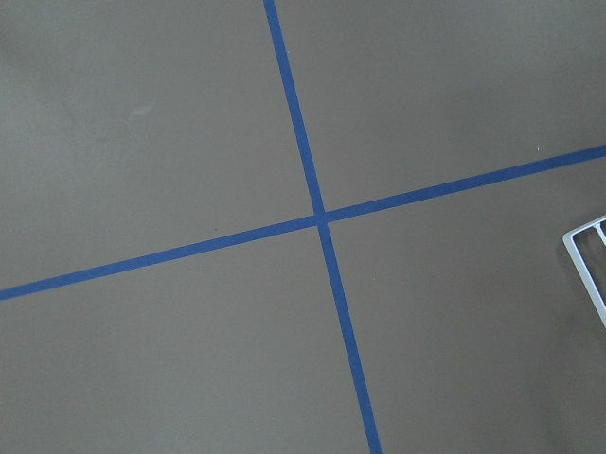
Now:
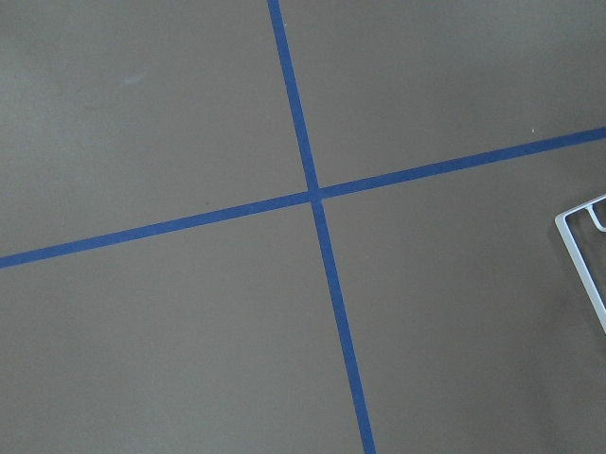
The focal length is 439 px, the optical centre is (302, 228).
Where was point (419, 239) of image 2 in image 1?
[426, 261]
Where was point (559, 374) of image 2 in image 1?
[570, 393]
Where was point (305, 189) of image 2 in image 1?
[311, 213]
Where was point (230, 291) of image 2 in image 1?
[240, 315]
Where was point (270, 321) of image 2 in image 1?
[280, 343]
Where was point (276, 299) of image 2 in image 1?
[286, 322]
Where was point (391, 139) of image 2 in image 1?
[395, 161]
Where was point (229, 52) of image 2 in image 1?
[234, 80]
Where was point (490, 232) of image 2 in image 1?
[496, 252]
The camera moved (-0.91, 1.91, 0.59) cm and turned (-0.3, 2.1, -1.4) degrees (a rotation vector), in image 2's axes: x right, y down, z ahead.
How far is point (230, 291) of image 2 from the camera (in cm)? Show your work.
Match in image 1: (240, 315)
Lens distortion: small
Corrected for the turn = (240, 315) rotated by (0.3, -2.1, 1.4) degrees = (221, 311)
Shift in y = 311 - 291 = 20 px
Pixels from centre = 311 - 228 = 83 px
Depth = (focal length * move down - pixels from centre * move ahead) / shift = (439 * 1.91 - 83 * 0.59) / 20 = (838.49 - 48.97) / 20 = 789.52 / 20 = 39.5 cm
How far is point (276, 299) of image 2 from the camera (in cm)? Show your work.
Match in image 1: (286, 322)
Lens distortion: small
Corrected for the turn = (286, 322) rotated by (0.3, -2.1, 1.4) degrees = (268, 319)
Shift in y = 319 - 299 = 20 px
Pixels from centre = 319 - 228 = 91 px
Depth = (focal length * move down - pixels from centre * move ahead) / shift = (439 * 1.91 - 91 * 0.59) / 20 = (838.49 - 53.69) / 20 = 784.8 / 20 = 39.2 cm
